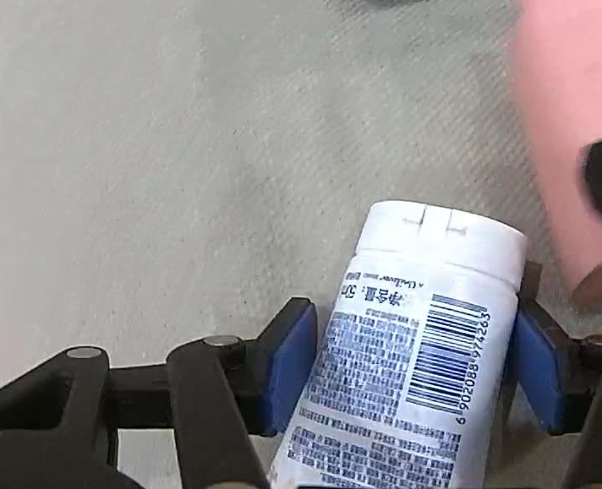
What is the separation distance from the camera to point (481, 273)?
0.121 meters

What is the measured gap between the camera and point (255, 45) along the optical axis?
19.0cm

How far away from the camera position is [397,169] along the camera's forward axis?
163 millimetres

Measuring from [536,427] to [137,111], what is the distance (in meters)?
0.144

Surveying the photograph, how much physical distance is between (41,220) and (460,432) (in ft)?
0.445

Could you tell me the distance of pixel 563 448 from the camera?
4.97 inches

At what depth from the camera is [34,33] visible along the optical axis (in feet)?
0.728

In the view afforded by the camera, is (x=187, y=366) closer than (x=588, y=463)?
No

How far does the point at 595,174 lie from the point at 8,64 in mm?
212

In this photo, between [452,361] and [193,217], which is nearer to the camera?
[452,361]

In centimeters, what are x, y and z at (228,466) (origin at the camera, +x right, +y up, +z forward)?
(-0.9, -2.7, 7.3)

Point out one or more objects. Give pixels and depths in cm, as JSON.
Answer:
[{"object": "white barcoded plastic bottle", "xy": [407, 345], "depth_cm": 11.9}]

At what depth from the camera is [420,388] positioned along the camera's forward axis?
0.116 meters

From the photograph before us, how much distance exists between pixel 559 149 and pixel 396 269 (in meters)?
0.041

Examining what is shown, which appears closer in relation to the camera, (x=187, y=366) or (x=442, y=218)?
(x=187, y=366)

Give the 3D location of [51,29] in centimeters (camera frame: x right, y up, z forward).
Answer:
(-9.9, 7.8, 22.0)

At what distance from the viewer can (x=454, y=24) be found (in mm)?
178

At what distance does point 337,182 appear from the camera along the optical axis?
16.5 centimetres
